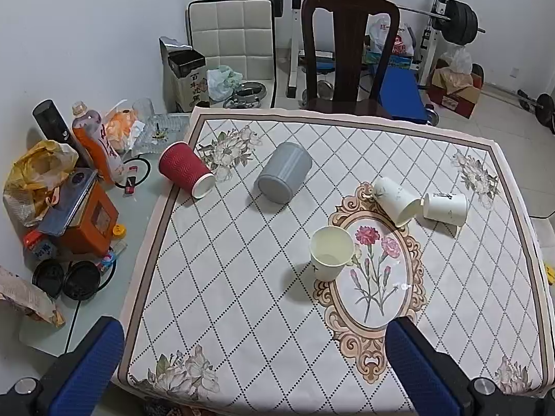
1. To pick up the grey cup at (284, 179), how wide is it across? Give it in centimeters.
I'd say 8.2 cm.
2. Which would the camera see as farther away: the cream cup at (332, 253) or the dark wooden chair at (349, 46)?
Looks like the dark wooden chair.
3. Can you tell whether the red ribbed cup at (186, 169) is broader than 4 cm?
yes
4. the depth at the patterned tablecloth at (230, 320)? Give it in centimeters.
Looks like 52.5 cm.
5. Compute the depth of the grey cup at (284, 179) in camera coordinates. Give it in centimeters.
It's roughly 59.2 cm from the lens.
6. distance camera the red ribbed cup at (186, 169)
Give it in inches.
The camera is 24.9 in from the red ribbed cup at (186, 169).
